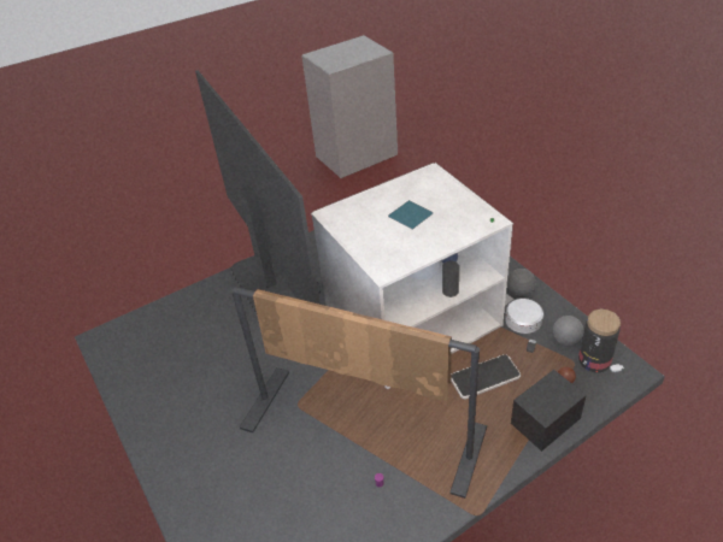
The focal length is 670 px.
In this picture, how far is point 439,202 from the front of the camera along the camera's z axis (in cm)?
138.9

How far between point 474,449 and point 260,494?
411 mm

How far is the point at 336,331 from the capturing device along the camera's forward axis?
45.56 inches

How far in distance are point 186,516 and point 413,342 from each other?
21.46 inches

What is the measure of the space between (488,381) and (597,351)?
234 mm

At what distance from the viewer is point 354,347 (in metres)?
1.168

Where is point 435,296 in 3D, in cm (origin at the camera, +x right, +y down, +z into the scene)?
(15.7, 5.5, 139.6)

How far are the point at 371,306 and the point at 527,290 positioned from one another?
0.454 metres

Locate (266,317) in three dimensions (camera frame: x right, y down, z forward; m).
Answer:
(-0.168, 0.083, 1.208)

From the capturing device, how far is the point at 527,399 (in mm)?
1279

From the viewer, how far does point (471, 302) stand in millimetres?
1580

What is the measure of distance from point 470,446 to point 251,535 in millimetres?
424

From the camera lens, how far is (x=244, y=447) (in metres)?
1.352

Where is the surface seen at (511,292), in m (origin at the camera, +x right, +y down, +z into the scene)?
(0.367, 0.052, 1.607)

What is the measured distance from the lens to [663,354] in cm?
247.8

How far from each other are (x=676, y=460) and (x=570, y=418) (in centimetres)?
112.8

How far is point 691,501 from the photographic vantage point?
2052 mm

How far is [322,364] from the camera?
123.6 cm
